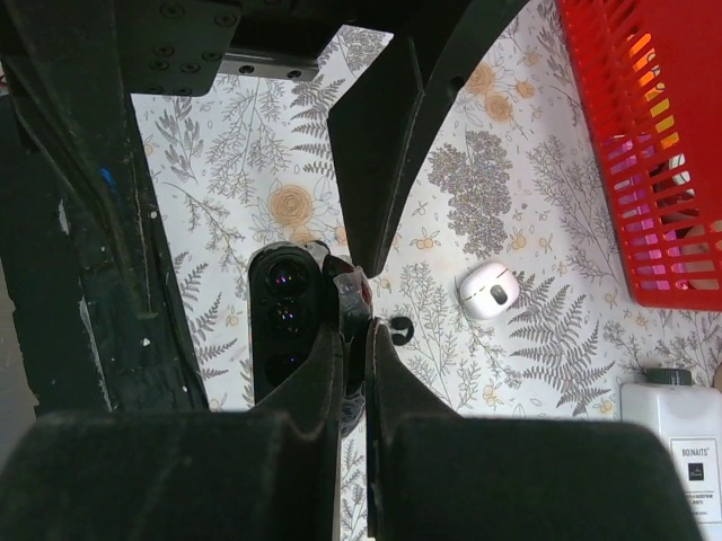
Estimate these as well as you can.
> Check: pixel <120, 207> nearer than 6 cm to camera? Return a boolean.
False
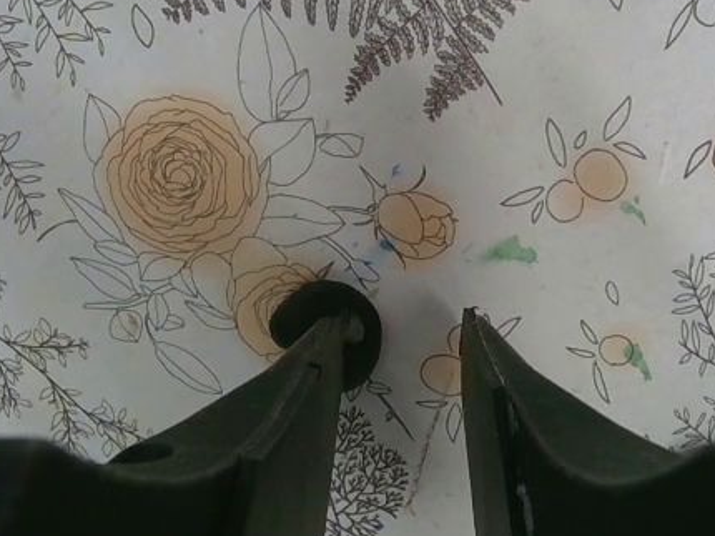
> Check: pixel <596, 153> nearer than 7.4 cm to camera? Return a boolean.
False
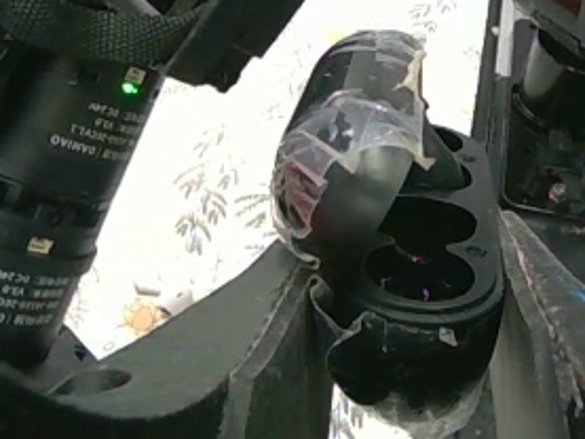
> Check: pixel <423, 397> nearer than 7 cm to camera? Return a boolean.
False
